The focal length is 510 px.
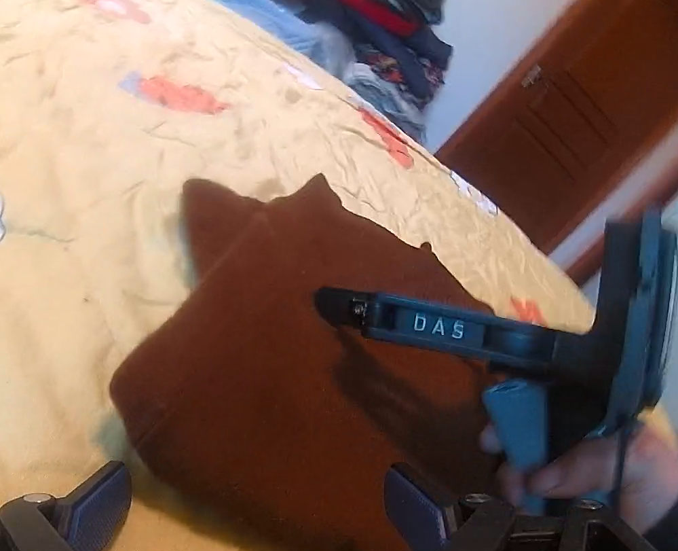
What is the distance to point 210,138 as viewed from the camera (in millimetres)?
335

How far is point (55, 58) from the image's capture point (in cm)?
29.2

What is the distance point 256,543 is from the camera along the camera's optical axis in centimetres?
15.4

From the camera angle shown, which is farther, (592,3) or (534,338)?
(592,3)

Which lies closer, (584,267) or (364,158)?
(364,158)

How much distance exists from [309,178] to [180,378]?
26.4cm

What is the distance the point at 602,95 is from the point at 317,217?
262.0 centimetres

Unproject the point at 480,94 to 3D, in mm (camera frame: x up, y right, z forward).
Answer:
(930, 739, 2431)

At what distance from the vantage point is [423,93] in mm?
2136

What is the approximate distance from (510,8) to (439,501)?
2.625m

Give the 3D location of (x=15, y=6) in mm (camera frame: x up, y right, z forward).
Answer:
(234, -247, 312)

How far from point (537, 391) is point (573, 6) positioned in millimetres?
2620

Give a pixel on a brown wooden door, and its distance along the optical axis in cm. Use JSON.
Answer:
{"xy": [586, 94], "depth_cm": 233.2}

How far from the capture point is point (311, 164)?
0.424 meters

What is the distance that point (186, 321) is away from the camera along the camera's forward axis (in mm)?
186

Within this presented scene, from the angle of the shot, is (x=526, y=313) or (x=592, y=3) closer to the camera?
(x=526, y=313)

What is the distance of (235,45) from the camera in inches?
21.95

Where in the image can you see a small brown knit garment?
(287, 373)

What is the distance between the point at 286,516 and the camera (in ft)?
0.520
